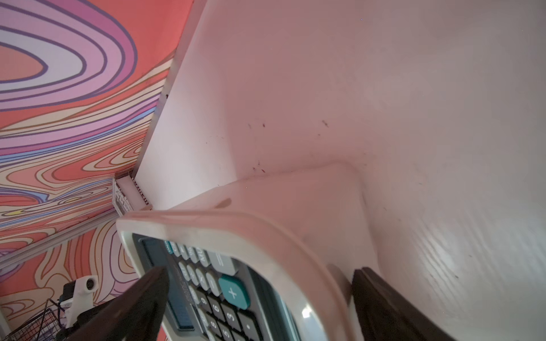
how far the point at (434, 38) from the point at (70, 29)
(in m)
They're about 0.34 m apart.

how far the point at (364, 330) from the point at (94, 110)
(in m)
They're about 0.44 m apart.

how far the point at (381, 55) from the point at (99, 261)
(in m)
They're about 1.03 m apart.

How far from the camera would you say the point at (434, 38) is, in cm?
Somewhere near 12 cm.

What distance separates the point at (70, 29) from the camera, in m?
Maybe 0.21 m.

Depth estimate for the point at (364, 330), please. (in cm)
9 cm or so.

